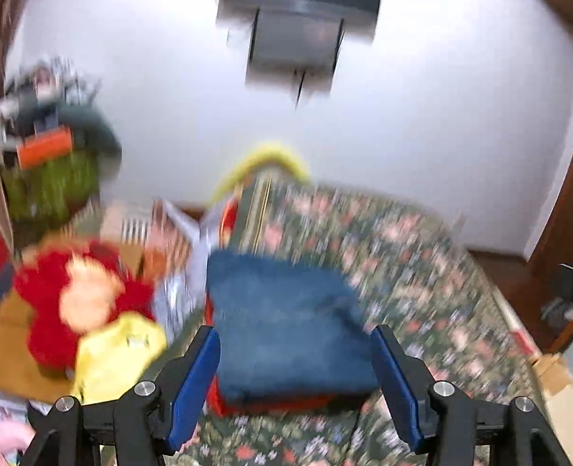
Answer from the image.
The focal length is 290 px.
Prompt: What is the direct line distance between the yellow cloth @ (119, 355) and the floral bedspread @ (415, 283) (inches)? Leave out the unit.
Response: 24.4

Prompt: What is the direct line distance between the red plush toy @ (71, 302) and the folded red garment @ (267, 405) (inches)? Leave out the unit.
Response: 14.6

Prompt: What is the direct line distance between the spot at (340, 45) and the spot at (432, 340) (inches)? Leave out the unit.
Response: 53.1

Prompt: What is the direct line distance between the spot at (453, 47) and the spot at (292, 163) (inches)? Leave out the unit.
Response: 45.0

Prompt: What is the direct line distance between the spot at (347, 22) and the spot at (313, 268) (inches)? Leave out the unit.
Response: 50.6

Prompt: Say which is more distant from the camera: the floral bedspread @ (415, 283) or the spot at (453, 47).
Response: spot at (453, 47)

